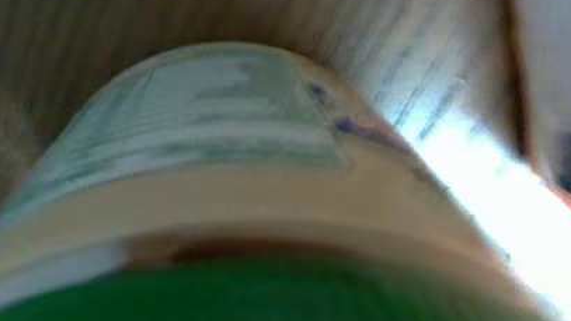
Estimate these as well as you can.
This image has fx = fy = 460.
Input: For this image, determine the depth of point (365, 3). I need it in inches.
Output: Depth: 3.6 in.
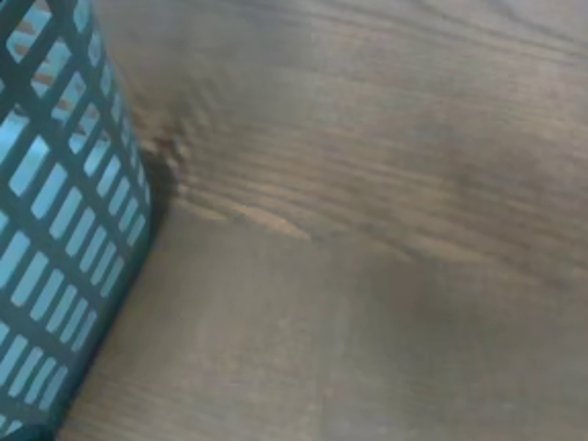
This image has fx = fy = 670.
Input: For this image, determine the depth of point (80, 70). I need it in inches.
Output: Depth: 12.1 in.
